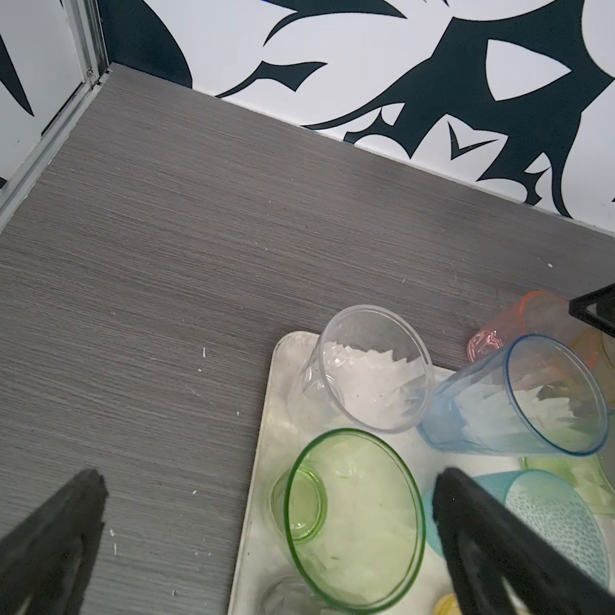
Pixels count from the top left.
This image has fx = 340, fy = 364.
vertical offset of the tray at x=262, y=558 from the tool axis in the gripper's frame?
down: 8.7 in
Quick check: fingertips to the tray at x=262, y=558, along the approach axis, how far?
3.9 in
